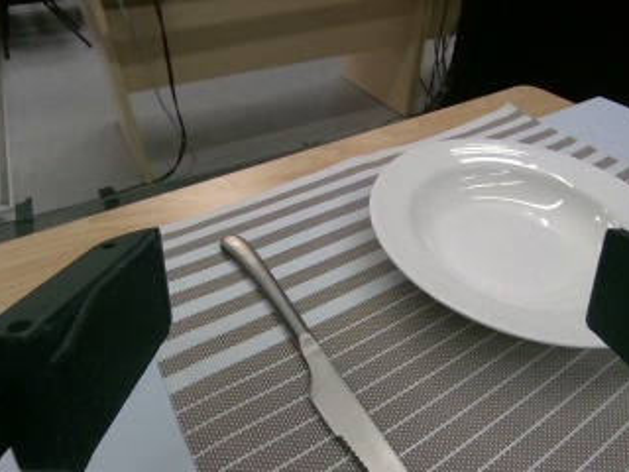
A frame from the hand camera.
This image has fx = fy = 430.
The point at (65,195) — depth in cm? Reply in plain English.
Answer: Relative to the camera, the point at (65,195) sits at a depth of 156.3 cm.
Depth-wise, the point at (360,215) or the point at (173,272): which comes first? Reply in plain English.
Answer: Depth-wise, of the point at (360,215) and the point at (173,272), the nearer is the point at (173,272).
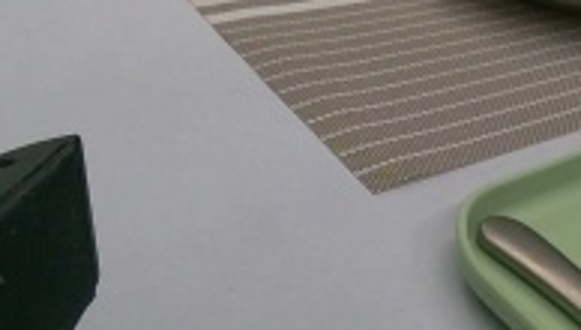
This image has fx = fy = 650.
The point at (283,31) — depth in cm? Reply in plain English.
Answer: Relative to the camera, the point at (283,31) sits at a depth of 34.0 cm.
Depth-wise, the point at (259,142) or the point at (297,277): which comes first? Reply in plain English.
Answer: Depth-wise, of the point at (259,142) and the point at (297,277), the nearer is the point at (297,277).
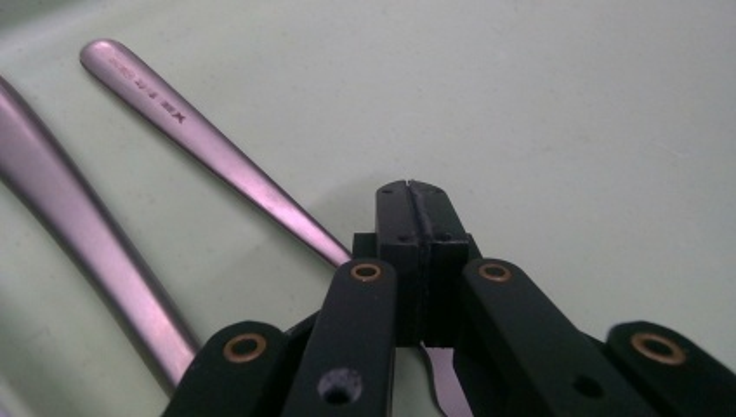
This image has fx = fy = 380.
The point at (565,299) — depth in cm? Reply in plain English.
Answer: Relative to the camera, the point at (565,299) sits at a depth of 12.1 cm.
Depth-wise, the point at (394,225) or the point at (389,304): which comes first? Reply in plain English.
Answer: Depth-wise, of the point at (394,225) and the point at (389,304), the nearer is the point at (389,304).
